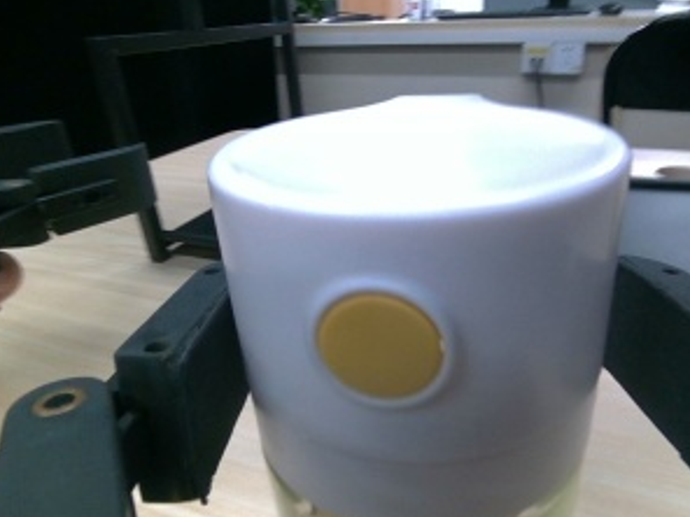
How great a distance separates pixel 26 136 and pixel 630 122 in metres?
1.505

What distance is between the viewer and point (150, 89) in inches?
63.12

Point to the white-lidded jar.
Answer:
[413,313]

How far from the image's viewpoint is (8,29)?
1.241 m

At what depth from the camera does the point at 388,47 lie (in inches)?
64.18

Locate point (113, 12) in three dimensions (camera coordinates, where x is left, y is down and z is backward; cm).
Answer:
(64.7, -69.1, -147.1)

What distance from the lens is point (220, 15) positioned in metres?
1.520

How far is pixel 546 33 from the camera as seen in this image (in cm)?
140.6

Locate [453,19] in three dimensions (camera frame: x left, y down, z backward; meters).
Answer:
(-0.349, -0.767, -1.590)

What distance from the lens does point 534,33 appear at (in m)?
1.418

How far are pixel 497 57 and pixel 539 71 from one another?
5.28 inches

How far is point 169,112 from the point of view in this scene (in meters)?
1.671

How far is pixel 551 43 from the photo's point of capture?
141.0 centimetres

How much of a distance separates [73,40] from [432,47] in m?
1.007

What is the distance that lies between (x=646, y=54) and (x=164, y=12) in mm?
1281
